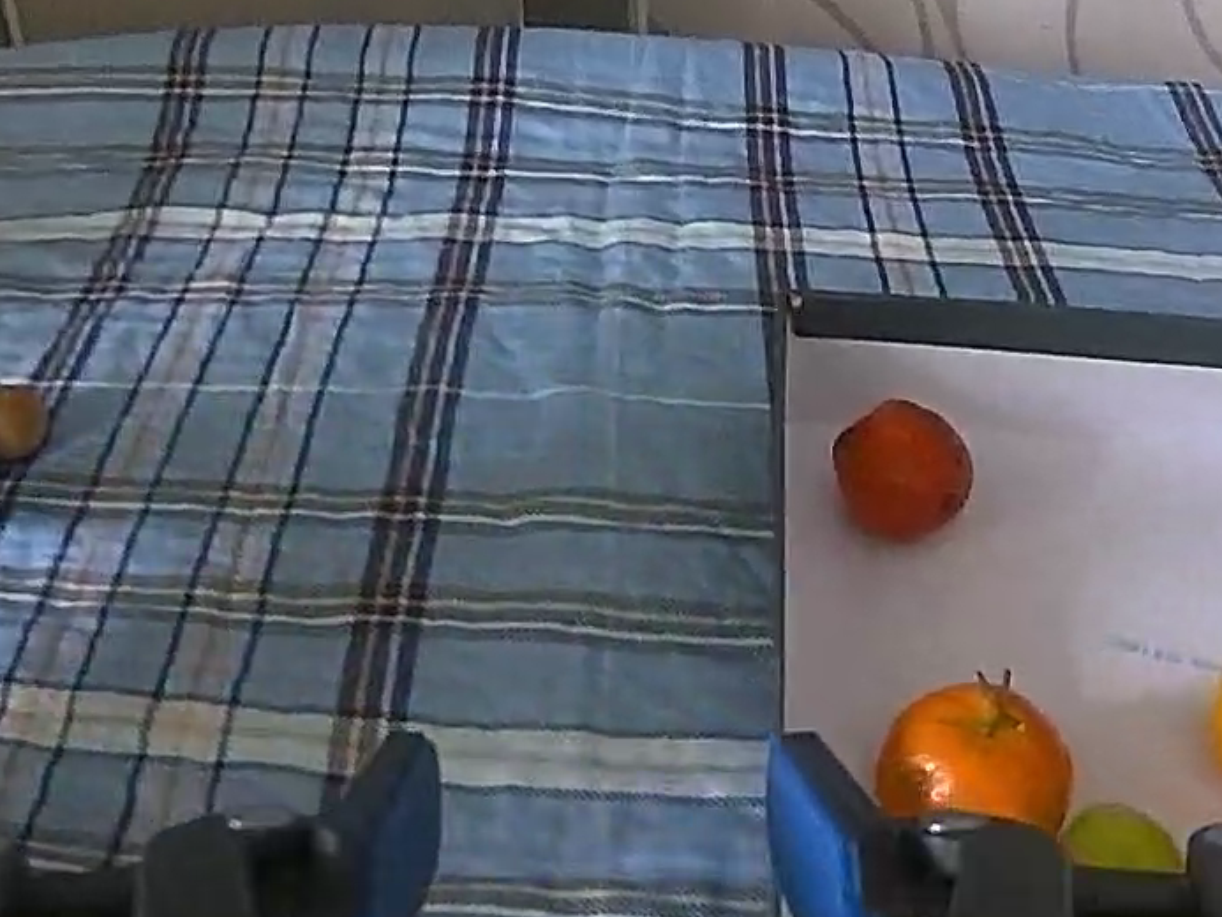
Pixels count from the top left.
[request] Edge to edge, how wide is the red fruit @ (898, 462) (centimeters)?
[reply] 3.4 centimeters
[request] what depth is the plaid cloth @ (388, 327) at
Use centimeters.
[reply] 41.0 centimeters
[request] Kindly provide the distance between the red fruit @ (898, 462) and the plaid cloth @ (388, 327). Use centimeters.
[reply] 17.5 centimeters
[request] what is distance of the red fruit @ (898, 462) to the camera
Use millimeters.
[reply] 314 millimeters
